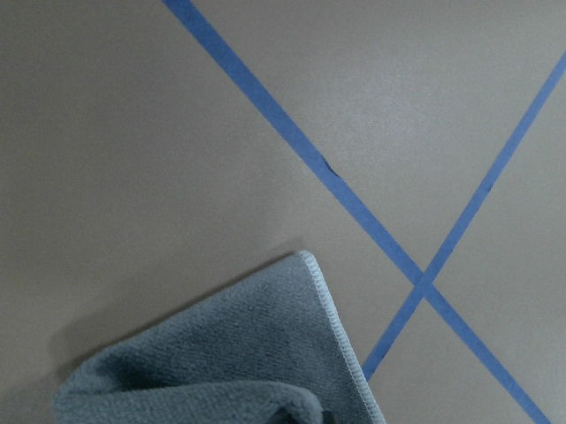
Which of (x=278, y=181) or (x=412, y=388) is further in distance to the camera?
(x=412, y=388)

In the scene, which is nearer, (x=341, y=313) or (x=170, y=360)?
(x=170, y=360)

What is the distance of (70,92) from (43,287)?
78mm

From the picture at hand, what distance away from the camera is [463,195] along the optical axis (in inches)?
10.32

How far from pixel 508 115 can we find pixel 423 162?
0.276ft

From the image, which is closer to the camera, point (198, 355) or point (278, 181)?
point (198, 355)

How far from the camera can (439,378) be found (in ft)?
0.85

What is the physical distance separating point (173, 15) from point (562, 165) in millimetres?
294

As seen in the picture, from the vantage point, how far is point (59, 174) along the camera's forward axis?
162 mm

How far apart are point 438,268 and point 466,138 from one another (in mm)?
85

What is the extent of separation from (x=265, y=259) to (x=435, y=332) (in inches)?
5.03

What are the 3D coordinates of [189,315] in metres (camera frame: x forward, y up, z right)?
(0.183, -0.046, -0.041)

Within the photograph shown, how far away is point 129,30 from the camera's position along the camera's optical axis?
171 mm

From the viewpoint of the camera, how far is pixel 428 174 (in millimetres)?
248

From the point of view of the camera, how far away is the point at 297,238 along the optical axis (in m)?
0.21

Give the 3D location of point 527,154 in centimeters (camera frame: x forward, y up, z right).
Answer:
(28.9, 4.2, 17.3)

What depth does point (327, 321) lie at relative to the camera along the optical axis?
209 millimetres

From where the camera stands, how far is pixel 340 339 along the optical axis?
0.696ft

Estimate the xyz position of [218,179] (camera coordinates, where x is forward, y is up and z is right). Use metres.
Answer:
(0.190, 0.016, -0.030)

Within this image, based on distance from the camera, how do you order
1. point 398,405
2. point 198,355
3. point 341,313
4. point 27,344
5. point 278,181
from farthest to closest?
point 398,405, point 341,313, point 278,181, point 198,355, point 27,344

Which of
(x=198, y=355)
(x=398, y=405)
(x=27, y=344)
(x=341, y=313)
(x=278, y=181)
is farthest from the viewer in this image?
(x=398, y=405)

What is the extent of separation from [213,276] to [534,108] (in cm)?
25.6

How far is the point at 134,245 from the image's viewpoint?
0.17 metres
